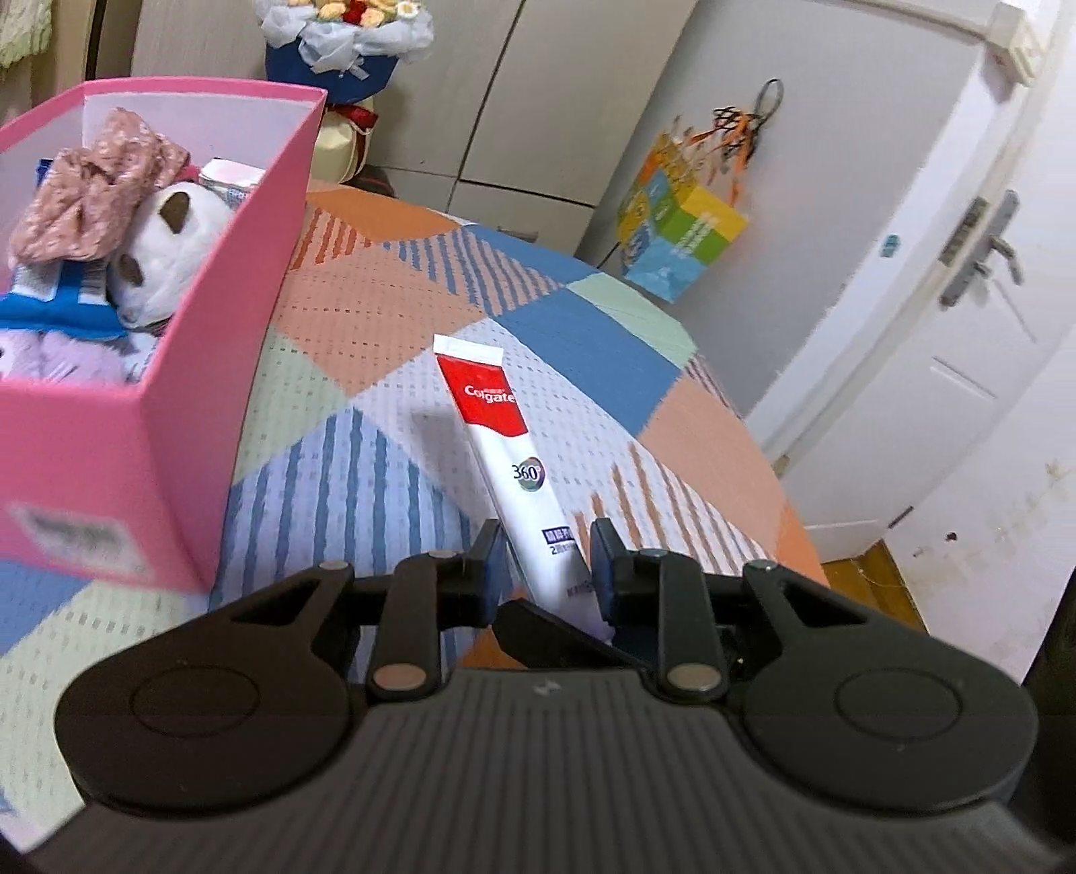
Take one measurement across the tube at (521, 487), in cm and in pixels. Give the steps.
Physical size ≈ 1.9 cm
Edges: (493, 499), (546, 478)
Apparent size = √((546 - 493)² + (499 - 478)²) = 57 px
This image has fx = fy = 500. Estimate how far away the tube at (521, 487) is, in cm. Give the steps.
Depth = focal length · physical size / apparent size = 500 · 1.9 / 57 = 16.7 cm
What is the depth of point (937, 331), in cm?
60.6
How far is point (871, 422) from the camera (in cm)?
74.9
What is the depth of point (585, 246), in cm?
121.8
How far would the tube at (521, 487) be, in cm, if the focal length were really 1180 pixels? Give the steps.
Depth = focal length · physical size / apparent size = 1180 · 1.9 / 57 = 39.3 cm
